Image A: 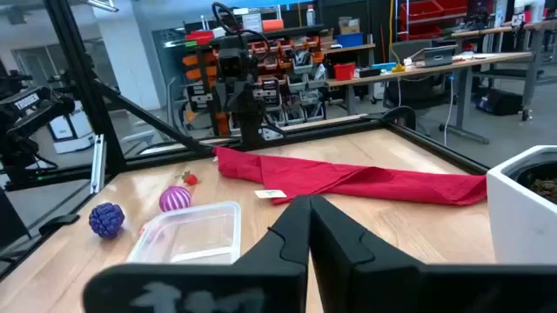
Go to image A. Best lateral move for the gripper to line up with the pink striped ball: left.
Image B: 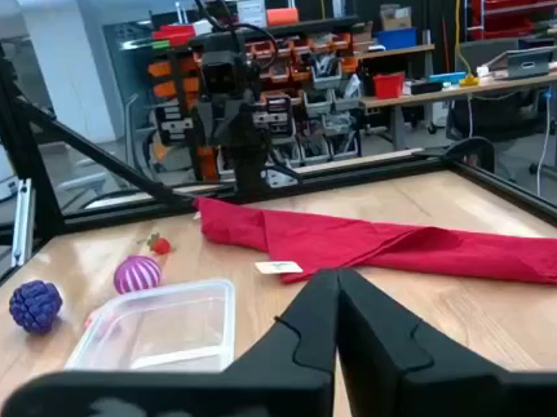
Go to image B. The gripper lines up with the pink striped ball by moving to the left.
